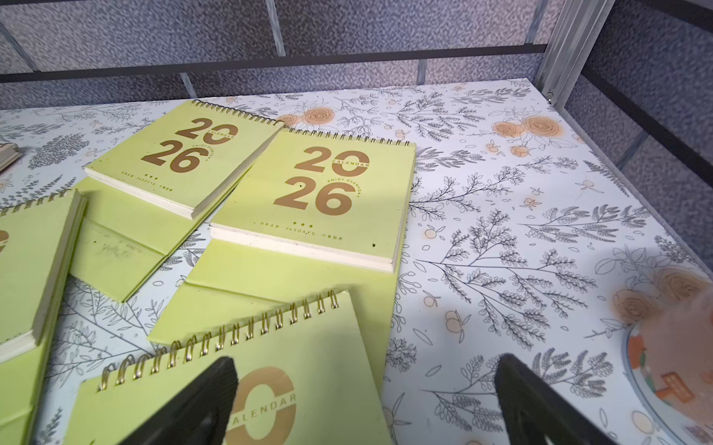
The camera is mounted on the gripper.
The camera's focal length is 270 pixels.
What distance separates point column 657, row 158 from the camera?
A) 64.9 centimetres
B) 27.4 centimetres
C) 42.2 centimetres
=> B) 27.4 centimetres
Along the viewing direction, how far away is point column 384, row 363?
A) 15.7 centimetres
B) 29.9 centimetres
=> A) 15.7 centimetres
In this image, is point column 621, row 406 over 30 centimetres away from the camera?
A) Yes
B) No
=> B) No
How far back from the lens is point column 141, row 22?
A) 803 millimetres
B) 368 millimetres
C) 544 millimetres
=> B) 368 millimetres
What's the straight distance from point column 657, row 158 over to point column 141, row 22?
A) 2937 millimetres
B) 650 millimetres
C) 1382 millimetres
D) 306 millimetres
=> B) 650 millimetres
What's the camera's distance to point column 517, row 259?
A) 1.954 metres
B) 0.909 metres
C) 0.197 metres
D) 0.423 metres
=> C) 0.197 metres
